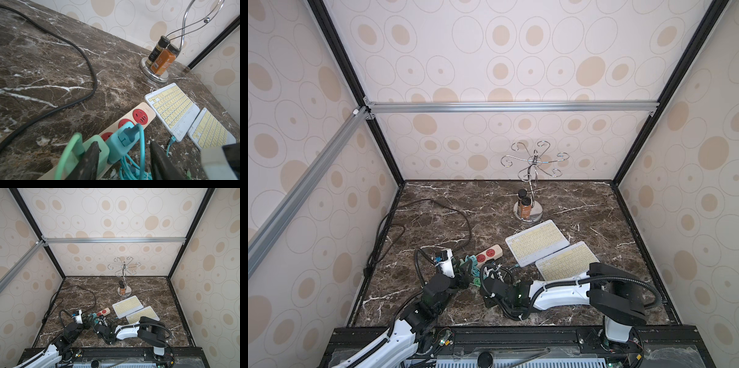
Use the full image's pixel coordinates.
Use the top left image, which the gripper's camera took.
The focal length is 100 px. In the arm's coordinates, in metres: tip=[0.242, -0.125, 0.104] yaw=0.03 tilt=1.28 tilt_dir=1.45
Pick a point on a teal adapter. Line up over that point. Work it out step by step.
Teal adapter: pixel (120, 140)
Where the gripper would land: (109, 156)
Offset right in the image ≈ 0.007 m
Offset up in the image ≈ 0.014 m
Image right, in the arm's axes = (cos(yaw), sin(yaw)) = (cos(0.03), sin(0.03)) = (1.000, 0.030)
Image up, in the arm's axes = (-sin(yaw), cos(yaw)) = (-0.030, 1.000)
Move = offset right × image right + offset up × image up = 0.007 × (1.000, 0.030) + 0.014 × (-0.030, 1.000) = (0.007, 0.014) m
Target = tip + move = (0.242, -0.125) + (0.007, 0.014) = (0.249, -0.111) m
Length of the move = √(0.007² + 0.014²) = 0.016 m
Lined up before the move (within 0.02 m)? 0.016 < 0.02, so yes
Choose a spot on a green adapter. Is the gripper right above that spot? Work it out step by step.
Green adapter: pixel (103, 149)
Where the gripper would land: (109, 156)
Offset right in the image ≈ -0.012 m
Offset up in the image ≈ 0.002 m
Image right, in the arm's axes = (cos(yaw), sin(yaw)) = (cos(0.03), sin(0.03)) = (1.000, 0.030)
Image up, in the arm's axes = (-sin(yaw), cos(yaw)) = (-0.030, 1.000)
Move = offset right × image right + offset up × image up = -0.012 × (1.000, 0.030) + 0.002 × (-0.030, 1.000) = (-0.012, 0.002) m
Target = tip + move = (0.242, -0.125) + (-0.012, 0.002) = (0.230, -0.123) m
Length of the move = √((-0.012)² + 0.002²) = 0.012 m
Lined up (within 0.02 m)? 0.012 < 0.02, so yes
